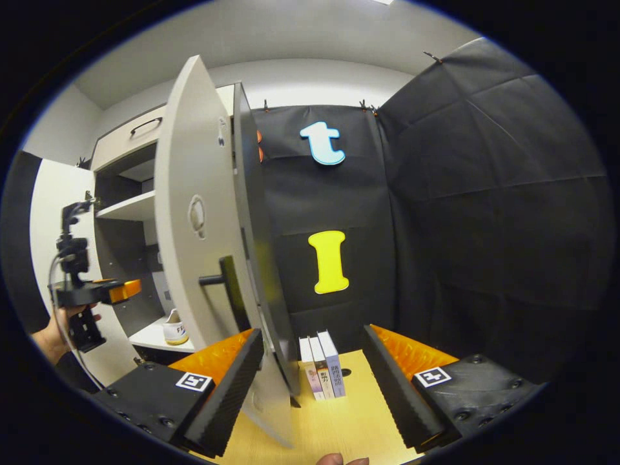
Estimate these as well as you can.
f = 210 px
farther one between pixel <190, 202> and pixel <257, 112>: pixel <257, 112>
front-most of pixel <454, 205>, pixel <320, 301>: pixel <454, 205>
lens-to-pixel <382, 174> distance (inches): 36.7
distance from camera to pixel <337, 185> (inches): 35.2
